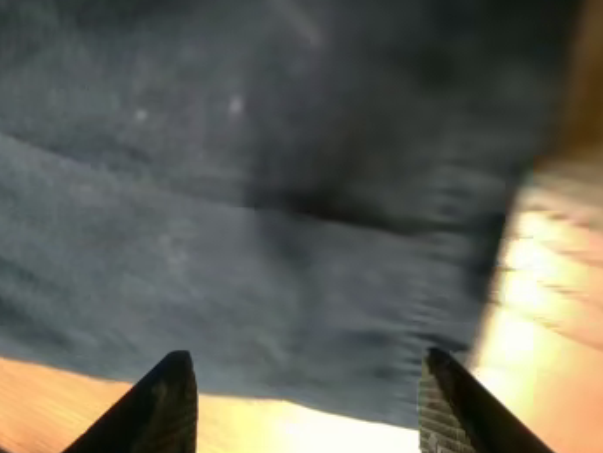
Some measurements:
how far to strafe and how far to raise or lower to aim at the point seen at (190, 138)
Answer in cm. Answer in JSON. Positive means right and down.
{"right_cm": -2.8, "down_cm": -2.5}
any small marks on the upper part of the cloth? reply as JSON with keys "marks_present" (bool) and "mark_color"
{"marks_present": true, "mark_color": "whitish"}
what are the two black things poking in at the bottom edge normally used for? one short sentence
They're gripper fingers, used for grasping and holding objects.
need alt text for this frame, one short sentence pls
Blurry close-up of dark cloth lying on a light wooden-looking surface, with two black gripper tips below.
